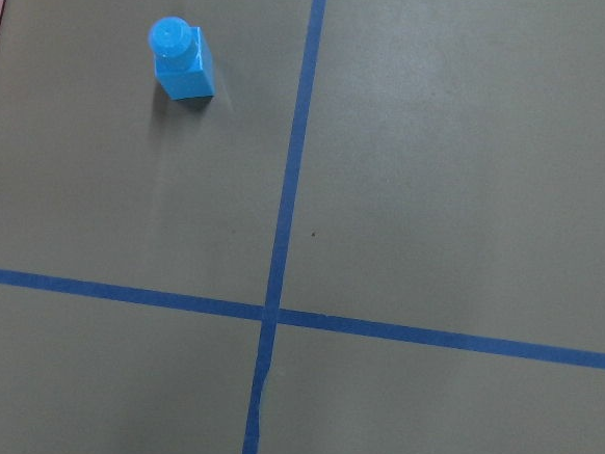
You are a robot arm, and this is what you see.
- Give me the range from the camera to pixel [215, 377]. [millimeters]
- 313 mm.
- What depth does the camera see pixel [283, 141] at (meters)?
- 0.338 m.
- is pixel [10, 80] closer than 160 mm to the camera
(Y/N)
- N.
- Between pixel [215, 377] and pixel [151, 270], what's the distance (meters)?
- 0.084 m.
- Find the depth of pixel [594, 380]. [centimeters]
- 30.9 cm.
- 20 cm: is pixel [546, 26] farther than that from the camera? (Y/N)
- Y.
